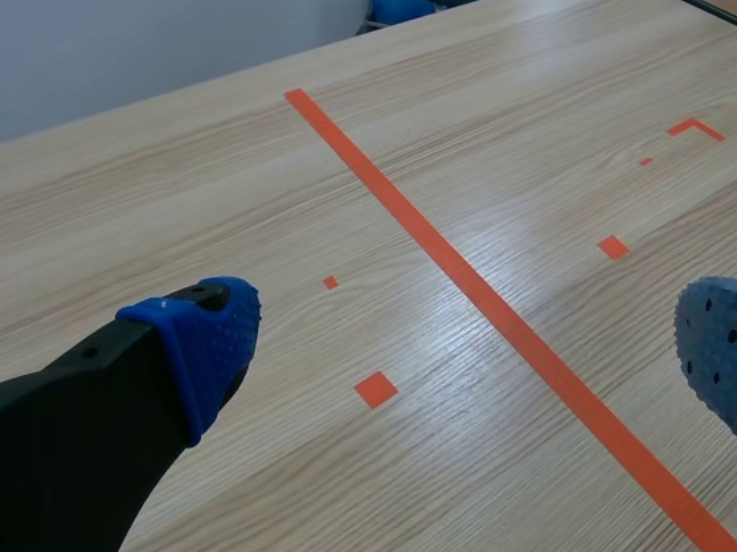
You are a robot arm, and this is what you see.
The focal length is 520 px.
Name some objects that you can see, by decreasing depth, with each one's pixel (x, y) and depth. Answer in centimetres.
1. orange tape strip: [686, 125], 51.2 cm
2. orange tape square: [611, 246], 40.3 cm
3. orange tape square: [376, 389], 32.0 cm

